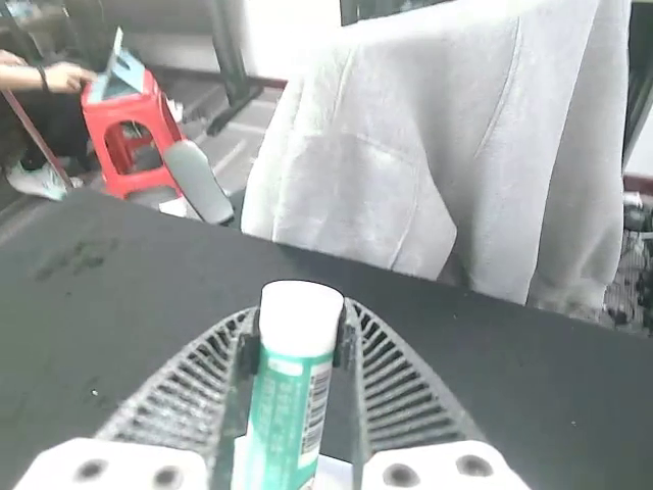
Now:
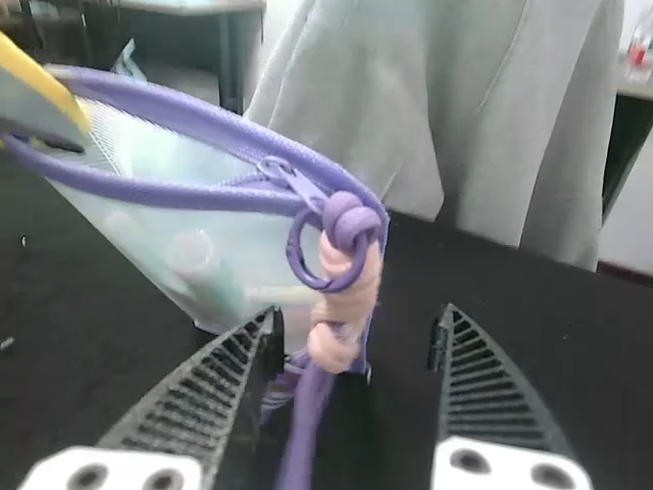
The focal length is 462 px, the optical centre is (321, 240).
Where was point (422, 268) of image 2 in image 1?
[440, 360]
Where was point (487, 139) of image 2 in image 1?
[492, 172]
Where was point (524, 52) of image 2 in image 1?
[519, 91]
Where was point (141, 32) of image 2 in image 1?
[126, 8]
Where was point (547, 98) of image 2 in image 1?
[549, 124]
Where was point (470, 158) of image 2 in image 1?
[478, 190]
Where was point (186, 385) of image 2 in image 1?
on the gripper
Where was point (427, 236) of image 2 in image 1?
[441, 313]
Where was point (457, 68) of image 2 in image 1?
[452, 119]
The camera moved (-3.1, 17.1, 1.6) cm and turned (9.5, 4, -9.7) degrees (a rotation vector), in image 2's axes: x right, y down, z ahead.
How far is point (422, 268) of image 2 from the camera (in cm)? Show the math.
In image 1: (440, 360)
Lens distortion: small
Without the rotation = (440, 360) rotated by (-9.5, -4, 9.7) degrees = (383, 461)
Parallax in y = 461 - 268 = 193 px
Pixels from centre = 461 - 240 = 221 px
Depth = (focal length · move down - pixels from centre · move ahead) / parallax = (462 · 17.1 - 221 · 1.6) / 193 = (7900.2 - 353.6) / 193 = 7546.6 / 193 = 39.1 cm
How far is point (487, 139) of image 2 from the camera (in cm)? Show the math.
In image 1: (492, 172)
Lens distortion: small
Without the rotation = (492, 172) rotated by (-9.5, -4, 9.7) degrees = (458, 276)
Parallax in y = 276 - 139 = 137 px
Pixels from centre = 276 - 240 = 36 px
Depth = (focal length · move down - pixels from centre · move ahead) / parallax = (462 · 17.1 - 36 · 1.6) / 137 = (7900.2 - 57.6) / 137 = 7842.6 / 137 = 57.2 cm
